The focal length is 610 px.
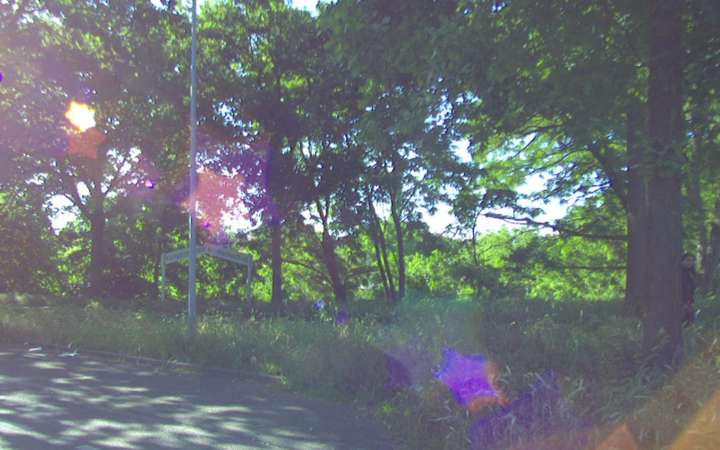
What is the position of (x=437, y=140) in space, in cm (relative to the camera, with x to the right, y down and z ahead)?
(136, -148, 1154)

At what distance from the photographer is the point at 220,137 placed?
1882cm

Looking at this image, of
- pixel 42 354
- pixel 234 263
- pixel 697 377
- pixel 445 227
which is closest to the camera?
pixel 697 377

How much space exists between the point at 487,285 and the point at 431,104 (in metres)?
17.2

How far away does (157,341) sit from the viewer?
1020 cm

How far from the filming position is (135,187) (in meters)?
24.2

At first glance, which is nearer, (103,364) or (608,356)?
(608,356)

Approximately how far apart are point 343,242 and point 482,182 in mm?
9240

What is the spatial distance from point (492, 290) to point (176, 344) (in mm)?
14670

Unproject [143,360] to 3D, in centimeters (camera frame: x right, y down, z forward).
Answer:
(-352, 215, 943)

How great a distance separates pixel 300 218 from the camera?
22.7 meters

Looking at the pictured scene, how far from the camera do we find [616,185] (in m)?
22.4

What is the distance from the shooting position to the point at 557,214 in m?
26.2

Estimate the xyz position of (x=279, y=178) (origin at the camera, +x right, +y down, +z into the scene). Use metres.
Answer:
(-1.97, -1.11, 14.68)

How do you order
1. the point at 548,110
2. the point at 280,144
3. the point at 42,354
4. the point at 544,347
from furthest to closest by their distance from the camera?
the point at 280,144
the point at 42,354
the point at 548,110
the point at 544,347

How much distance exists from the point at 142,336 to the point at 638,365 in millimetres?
7866

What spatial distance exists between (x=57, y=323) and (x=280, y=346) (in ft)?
20.1

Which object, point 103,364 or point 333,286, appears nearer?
point 103,364

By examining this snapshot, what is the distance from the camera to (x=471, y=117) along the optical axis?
716cm

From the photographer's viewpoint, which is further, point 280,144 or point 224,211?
point 280,144

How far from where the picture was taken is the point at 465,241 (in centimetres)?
2558

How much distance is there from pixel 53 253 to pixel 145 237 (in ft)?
37.6

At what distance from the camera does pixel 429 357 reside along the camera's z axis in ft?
23.4
